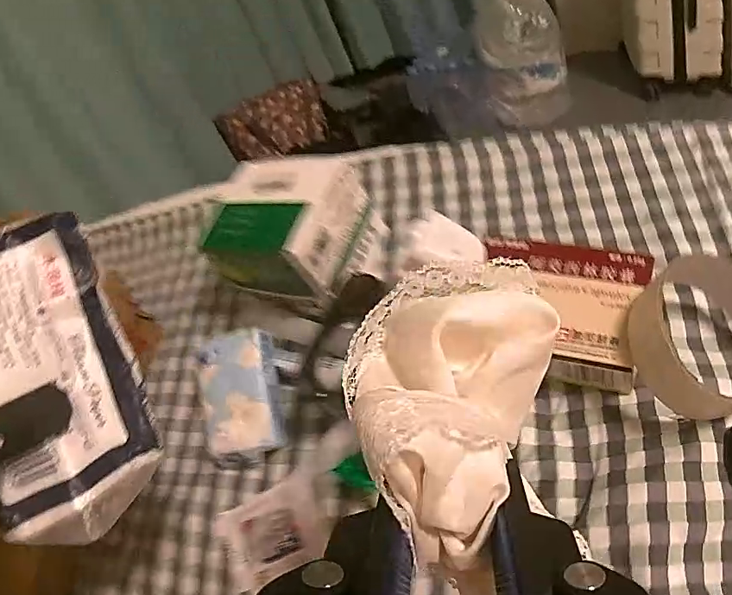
Identify whichever of the spot at pixel [431, 384] and the spot at pixel [238, 574] lies farther from the camera. spot at pixel [238, 574]
Compare the depth of the spot at pixel [237, 460] and the spot at pixel [67, 404]; which is closer to the camera? spot at pixel [67, 404]
The spot at pixel [275, 60] or the spot at pixel [161, 262]: which one is nearer the camera? spot at pixel [161, 262]
the depth at the spot at pixel [619, 591], in m? Just the number. 0.063
Could you tell me how far apart the spot at pixel [161, 262] and the spot at pixel [431, 384] really are, in m? Just the number. 0.421
What is the true 3D distance from the spot at pixel [67, 404] to the spot at pixel [238, 574], in m? Just the number. 0.151
